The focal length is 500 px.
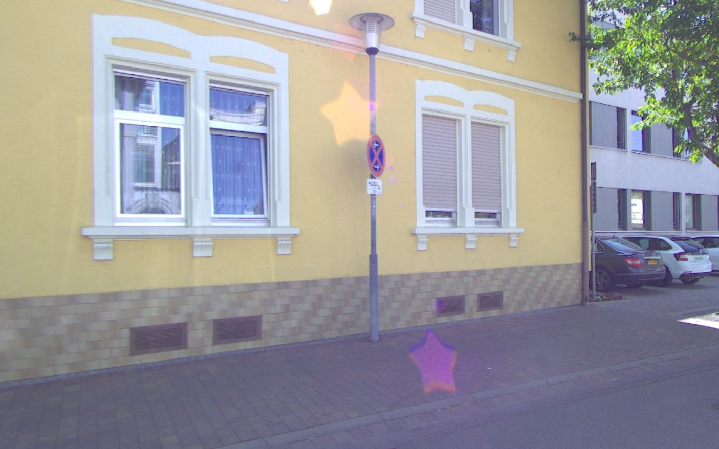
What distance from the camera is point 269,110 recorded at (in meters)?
7.10

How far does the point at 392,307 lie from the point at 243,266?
2.41m

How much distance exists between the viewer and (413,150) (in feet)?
26.7

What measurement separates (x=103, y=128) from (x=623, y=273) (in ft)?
38.2

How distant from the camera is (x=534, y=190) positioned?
9.52 meters

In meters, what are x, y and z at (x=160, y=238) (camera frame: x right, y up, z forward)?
(-2.37, -0.16, 6.33)

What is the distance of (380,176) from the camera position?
7.80 meters

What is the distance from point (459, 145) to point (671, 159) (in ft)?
60.8

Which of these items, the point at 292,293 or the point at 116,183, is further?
the point at 292,293

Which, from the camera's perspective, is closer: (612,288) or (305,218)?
(305,218)

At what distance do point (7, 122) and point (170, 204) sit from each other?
1764mm

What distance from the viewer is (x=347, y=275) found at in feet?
24.5

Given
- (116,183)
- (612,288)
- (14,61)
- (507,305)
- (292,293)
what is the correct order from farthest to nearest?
(612,288) → (507,305) → (292,293) → (116,183) → (14,61)

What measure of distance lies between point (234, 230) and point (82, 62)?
2.44 meters

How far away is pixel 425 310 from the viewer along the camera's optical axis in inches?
321

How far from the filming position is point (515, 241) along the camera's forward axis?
30.4ft

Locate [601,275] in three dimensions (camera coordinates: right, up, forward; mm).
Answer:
(6361, -1303, 12648)

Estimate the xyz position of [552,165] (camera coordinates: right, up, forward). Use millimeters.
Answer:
(3890, 1135, 9819)

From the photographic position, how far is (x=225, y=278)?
6.61 metres

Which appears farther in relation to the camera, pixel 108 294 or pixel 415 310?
pixel 415 310

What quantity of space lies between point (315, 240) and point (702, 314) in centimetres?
673

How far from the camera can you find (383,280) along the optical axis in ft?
25.6

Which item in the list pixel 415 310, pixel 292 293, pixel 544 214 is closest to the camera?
pixel 292 293
